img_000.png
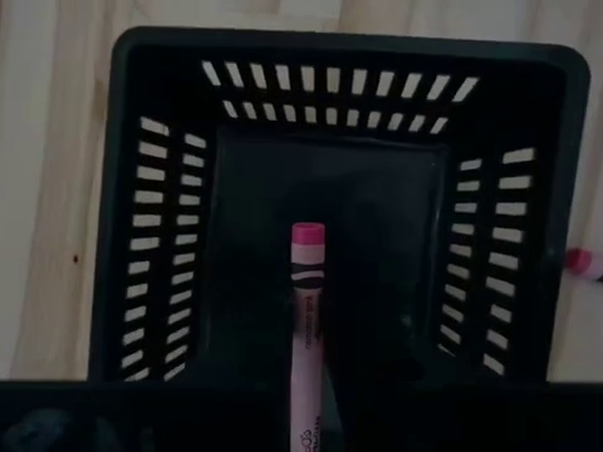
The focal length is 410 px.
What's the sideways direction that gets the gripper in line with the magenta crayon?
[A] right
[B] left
A

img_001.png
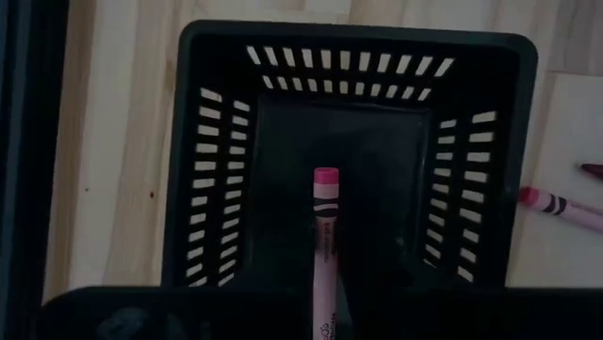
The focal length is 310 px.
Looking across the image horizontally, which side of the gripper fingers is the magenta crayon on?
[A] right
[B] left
A

